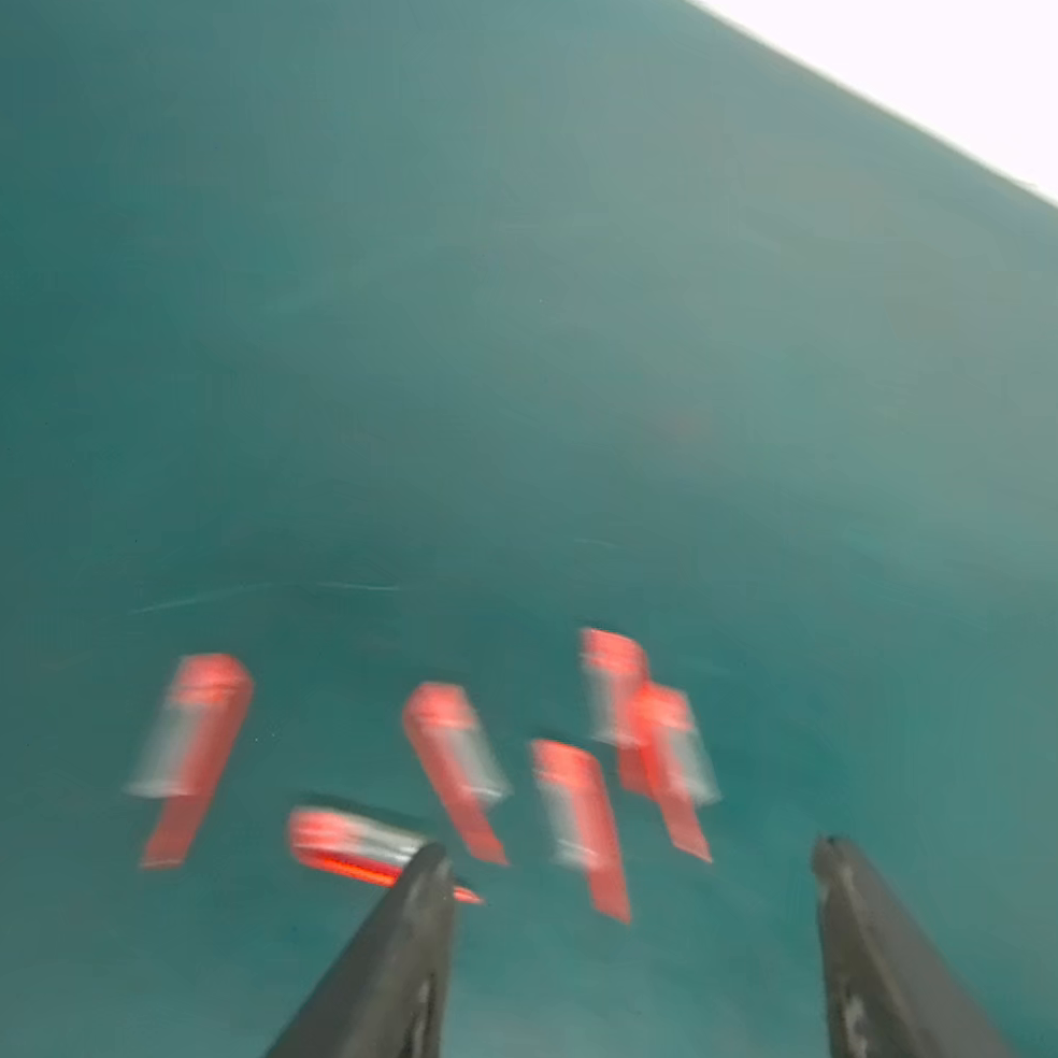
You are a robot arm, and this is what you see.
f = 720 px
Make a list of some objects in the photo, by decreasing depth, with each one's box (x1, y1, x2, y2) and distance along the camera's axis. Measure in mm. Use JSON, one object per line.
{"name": "red marker", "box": [582, 629, 648, 792], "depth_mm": 257}
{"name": "red marker", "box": [631, 683, 717, 861], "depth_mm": 249}
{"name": "red marker", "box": [531, 740, 630, 923], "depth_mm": 236}
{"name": "red marker", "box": [403, 682, 509, 864], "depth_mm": 228}
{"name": "red marker", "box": [129, 655, 253, 869], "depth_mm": 208}
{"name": "red marker", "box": [288, 807, 483, 904], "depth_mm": 207}

